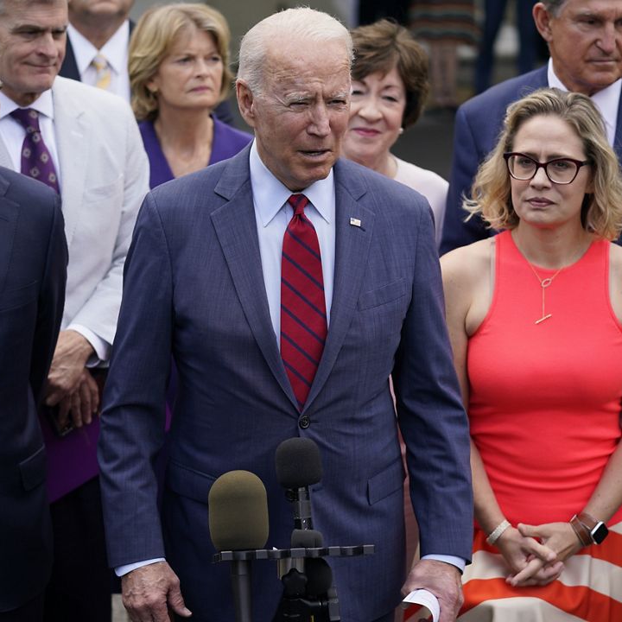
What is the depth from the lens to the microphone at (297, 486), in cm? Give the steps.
Edge pixels: (295, 437), (308, 529)
Real size across the line of sight ~ 18.5 cm
Apparent size = sqrt((308 - 295)**2 + (529 - 437)**2) = 93 px
Focal length ~ 2800 px
Distance from the camera = focal length * real size / apparent size = 2800 * 18.5 / 93 = 557.0 cm
